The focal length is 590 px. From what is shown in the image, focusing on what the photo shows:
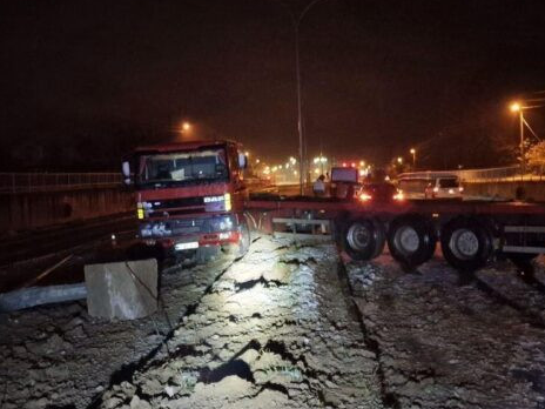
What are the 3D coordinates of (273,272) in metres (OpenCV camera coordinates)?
(0.02, 1.34, 11.75)

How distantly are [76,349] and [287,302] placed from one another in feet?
10.2

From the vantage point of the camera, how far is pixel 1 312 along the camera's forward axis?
956cm

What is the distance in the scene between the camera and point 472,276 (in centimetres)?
1056

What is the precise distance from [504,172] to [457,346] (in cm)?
4027

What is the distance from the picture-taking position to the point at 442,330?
7.31 m

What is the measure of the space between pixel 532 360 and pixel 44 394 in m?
5.16

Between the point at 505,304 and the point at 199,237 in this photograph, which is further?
the point at 199,237

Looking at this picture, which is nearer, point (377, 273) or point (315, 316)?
point (315, 316)

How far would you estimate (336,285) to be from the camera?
10414 millimetres

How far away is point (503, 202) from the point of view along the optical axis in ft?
36.3

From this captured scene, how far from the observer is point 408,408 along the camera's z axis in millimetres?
5158

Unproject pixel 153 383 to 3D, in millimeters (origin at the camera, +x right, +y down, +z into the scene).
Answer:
(-1203, 1824, 6097)

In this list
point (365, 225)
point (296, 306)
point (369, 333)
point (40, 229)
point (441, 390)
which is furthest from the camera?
point (40, 229)

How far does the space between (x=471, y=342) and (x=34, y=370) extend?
5.07 meters

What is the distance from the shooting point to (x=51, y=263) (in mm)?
14886

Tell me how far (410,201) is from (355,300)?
349cm

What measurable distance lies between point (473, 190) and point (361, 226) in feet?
121

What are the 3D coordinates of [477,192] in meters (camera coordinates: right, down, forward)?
(16.13, -0.97, 45.29)

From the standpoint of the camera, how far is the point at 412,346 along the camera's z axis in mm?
6795

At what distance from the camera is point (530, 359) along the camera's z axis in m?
6.09

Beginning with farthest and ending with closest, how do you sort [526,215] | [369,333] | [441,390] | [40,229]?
1. [40,229]
2. [526,215]
3. [369,333]
4. [441,390]

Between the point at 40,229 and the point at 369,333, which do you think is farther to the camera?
the point at 40,229
